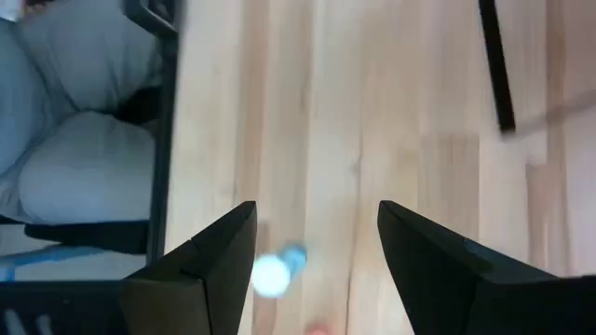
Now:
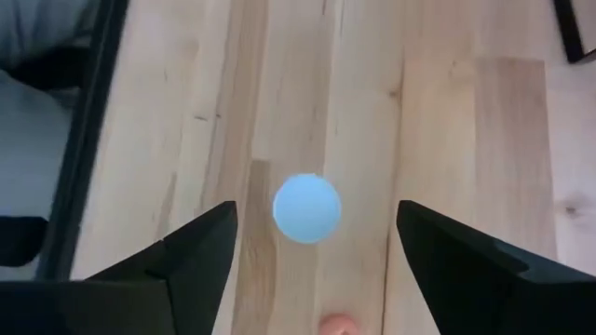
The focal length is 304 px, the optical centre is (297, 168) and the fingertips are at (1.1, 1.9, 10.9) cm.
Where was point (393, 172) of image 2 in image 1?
[354, 230]
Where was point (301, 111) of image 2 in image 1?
[288, 186]
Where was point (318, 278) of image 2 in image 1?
[303, 301]
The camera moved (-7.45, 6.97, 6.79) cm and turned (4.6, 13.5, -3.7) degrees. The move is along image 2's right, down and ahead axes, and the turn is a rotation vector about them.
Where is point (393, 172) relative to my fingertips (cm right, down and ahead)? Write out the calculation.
In image 1: (354, 230)
Lens distortion: small
Without the rotation = (354, 230) rotated by (-4.6, -13.5, 3.7) degrees = (277, 256)
Shift in x = 277 − 393 = -116 px
Pixels from centre = 277 − 297 = -20 px
Depth = (focal length × move right − pixels from centre × move ahead) / shift = (304 × (-7.45) − (-20) × 6.79) / (-116) = (-2264.8 − (-135.8)) / (-116) = -2129 / (-116) = 18.4 cm
Right of the camera = (x − centre x) × depth / focal length = (393 − 297) × 18.4 / 304 = 5.8 cm
Down from the camera = (y − centre y) × depth / focal length = (172 − 168) × 18.4 / 304 = 0.2 cm
Offset = (right, down, depth) − fingertips = (5.8, 0.2, 18.4) − (1.1, 1.9, 10.9) = (4.7, -1.7, 7.5) cm
Between the fingers? no
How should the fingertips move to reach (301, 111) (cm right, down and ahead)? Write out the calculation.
In image 1: (288, 186)
Lens distortion: small
Without the rotation = (288, 186) rotated by (-4.6, -13.5, 3.7) degrees = (212, 209)
Shift in y = 209 − 111 = 98 px
Pixels from centre = 209 − 168 = 41 px
Depth = (focal length × move down − pixels from centre × move ahead) / shift = (304 × 6.97 − 41 × 6.79) / 98 = (2118.88 − 278.39) / 98 = 1840.49 / 98 = 18.8 cm
Right of the camera = (x − centre x) × depth / focal length = (301 − 297) × 18.8 / 304 = 0.2 cm
Down from the camera = (y − centre y) × depth / focal length = (111 − 168) × 18.8 / 304 = -3.5 cm
Offset = (right, down, depth) − fingertips = (0.2, -3.5, 18.8) − (1.1, 1.9, 10.9) = (-0.9, -5.4, 7.9) cm
Between the fingers? no
